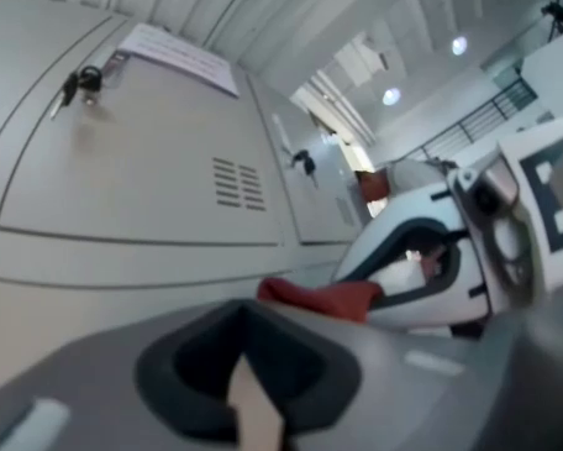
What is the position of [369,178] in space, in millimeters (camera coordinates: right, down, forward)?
(548, -276, 1109)

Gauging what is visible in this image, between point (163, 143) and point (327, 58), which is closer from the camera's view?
point (163, 143)

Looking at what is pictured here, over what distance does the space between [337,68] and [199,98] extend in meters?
5.14

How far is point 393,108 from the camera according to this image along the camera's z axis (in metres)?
4.98

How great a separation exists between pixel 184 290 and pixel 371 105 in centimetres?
656.8

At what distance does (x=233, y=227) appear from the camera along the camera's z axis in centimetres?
17.7

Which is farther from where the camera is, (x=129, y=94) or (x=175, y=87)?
(x=175, y=87)

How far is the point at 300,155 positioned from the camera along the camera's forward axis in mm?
285

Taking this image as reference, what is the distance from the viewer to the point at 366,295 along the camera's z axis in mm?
115

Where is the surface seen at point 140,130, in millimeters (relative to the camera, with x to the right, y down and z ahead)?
(-132, -91, 130)

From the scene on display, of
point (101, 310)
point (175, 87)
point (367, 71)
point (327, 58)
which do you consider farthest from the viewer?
point (367, 71)

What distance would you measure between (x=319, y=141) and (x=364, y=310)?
1.643ft

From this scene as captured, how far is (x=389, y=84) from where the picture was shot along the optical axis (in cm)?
422.4

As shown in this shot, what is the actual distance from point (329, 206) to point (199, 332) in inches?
13.00

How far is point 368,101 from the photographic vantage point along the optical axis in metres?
4.71

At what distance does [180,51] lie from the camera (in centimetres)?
21.9

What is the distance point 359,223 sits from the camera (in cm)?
47.3

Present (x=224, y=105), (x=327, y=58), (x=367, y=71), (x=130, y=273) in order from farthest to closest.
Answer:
(x=367, y=71), (x=327, y=58), (x=224, y=105), (x=130, y=273)

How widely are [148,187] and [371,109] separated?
21.743 feet

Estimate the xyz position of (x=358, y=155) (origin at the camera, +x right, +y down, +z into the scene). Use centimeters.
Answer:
(246.3, -212.5, 554.1)

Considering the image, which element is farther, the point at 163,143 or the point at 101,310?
the point at 163,143

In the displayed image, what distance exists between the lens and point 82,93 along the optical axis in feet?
0.28

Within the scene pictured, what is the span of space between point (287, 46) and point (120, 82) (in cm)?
152.1
